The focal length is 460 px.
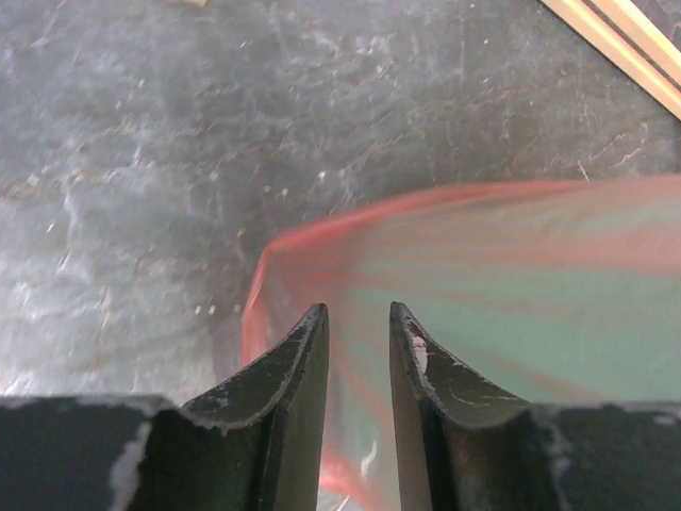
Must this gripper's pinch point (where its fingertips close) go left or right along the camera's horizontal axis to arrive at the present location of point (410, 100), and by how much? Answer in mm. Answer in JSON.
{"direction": "right", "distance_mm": 41}

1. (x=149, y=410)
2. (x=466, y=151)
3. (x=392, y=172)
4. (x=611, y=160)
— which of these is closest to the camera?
(x=149, y=410)

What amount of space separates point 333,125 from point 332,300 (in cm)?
10.7

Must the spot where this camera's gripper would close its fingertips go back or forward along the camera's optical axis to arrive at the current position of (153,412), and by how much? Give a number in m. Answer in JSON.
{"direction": "back", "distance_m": 0.115}

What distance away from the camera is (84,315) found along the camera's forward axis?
0.227 metres

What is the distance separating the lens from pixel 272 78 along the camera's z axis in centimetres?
25.9

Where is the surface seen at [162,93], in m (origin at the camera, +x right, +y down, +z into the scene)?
(-0.089, -0.081, 0.234)

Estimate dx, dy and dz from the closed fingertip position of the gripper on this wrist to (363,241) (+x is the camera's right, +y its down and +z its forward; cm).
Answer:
(0.9, -2.8, 14.1)

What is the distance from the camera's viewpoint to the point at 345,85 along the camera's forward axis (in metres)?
0.279

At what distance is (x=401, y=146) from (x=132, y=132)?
0.160 metres

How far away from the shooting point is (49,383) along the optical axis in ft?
0.730

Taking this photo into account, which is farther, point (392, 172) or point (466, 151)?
point (466, 151)

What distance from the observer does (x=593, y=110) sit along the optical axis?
0.391 meters

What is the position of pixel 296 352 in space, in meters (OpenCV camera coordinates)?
(-0.009, 0.021, 0.101)

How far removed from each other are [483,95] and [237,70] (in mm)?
180

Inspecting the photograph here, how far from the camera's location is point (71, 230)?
0.726 ft

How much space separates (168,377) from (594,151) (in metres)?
0.384

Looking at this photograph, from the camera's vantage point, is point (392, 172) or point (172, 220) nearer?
point (172, 220)

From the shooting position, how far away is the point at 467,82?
32.3cm

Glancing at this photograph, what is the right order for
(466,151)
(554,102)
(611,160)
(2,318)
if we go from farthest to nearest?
(611,160)
(554,102)
(466,151)
(2,318)

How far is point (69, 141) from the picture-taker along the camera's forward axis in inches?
8.59

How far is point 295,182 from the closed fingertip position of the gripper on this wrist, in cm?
14.0

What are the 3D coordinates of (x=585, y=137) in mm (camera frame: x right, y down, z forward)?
(215, -103, 389)

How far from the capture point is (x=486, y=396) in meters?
0.076

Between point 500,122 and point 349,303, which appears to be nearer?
point 349,303

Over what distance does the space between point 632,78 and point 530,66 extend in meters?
0.133
